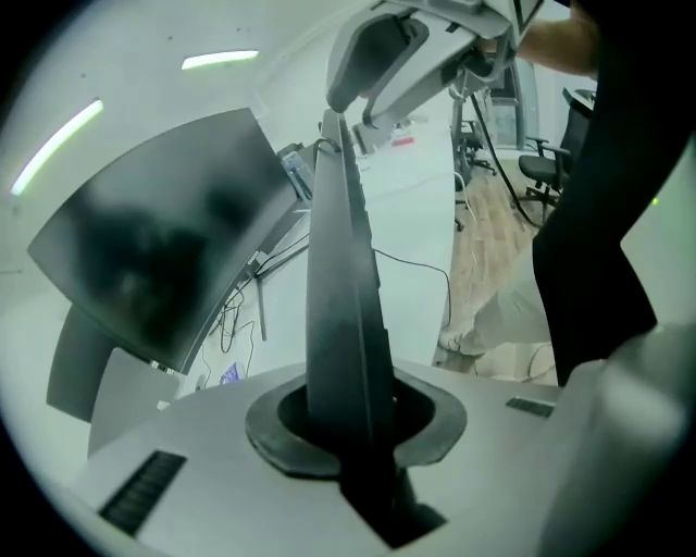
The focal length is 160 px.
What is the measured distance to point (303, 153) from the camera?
2.024 feet

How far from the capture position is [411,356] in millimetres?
211

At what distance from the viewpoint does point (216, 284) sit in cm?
29.6

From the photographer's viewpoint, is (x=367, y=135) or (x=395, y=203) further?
(x=367, y=135)

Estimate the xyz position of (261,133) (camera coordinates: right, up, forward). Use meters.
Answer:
(-0.271, 0.439, 0.374)

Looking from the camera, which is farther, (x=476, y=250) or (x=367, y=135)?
(x=476, y=250)

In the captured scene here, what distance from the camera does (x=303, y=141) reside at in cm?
292.1

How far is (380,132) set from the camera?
1.132 meters

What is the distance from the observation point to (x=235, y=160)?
0.316m

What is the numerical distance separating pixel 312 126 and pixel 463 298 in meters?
3.864

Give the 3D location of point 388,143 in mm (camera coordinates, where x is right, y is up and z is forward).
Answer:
(339, 1163, 1190)

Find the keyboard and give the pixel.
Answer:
(342, 272)

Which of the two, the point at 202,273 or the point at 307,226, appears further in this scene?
the point at 307,226

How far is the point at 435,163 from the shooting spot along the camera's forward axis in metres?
0.585

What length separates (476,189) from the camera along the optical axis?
5.261 ft

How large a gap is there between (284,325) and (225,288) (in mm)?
157

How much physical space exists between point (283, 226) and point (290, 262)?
0.224 m

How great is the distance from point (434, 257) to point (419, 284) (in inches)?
2.81
